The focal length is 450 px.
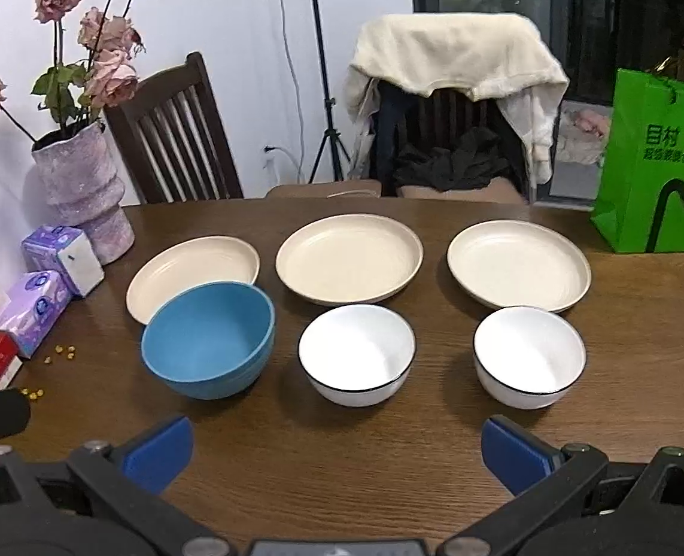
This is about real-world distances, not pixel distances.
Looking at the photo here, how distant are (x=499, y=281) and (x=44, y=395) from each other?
2.110ft

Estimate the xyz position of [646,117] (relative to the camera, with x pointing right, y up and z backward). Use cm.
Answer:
(41.8, 23.1, -48.2)

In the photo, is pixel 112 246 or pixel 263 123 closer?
pixel 112 246

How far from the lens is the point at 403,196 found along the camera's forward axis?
1317 millimetres

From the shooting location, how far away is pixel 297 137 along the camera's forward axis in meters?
1.907

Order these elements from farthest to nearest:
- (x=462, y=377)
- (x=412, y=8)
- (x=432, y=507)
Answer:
(x=412, y=8)
(x=462, y=377)
(x=432, y=507)

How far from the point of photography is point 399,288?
55.2cm

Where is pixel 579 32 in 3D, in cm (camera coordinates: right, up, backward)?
(191.4, 204.0, -284.5)

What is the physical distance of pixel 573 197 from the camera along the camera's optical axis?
2.236m

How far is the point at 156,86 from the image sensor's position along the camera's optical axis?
968 millimetres

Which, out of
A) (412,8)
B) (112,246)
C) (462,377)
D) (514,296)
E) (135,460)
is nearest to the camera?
(135,460)

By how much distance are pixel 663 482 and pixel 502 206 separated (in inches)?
28.31

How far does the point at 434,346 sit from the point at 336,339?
4.67 inches

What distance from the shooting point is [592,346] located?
47.8cm

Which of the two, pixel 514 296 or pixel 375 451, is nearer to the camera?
pixel 375 451

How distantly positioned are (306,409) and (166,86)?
3.072 feet

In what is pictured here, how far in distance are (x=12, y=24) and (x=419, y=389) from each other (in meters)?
0.876

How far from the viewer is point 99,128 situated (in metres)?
0.628

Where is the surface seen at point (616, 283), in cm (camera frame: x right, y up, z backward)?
(39.9, 0.0, -56.0)

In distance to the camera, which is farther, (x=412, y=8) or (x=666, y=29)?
(x=666, y=29)

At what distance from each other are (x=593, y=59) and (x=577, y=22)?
355 millimetres

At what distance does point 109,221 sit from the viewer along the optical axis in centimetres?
68.7

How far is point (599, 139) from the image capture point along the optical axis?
2.670 meters
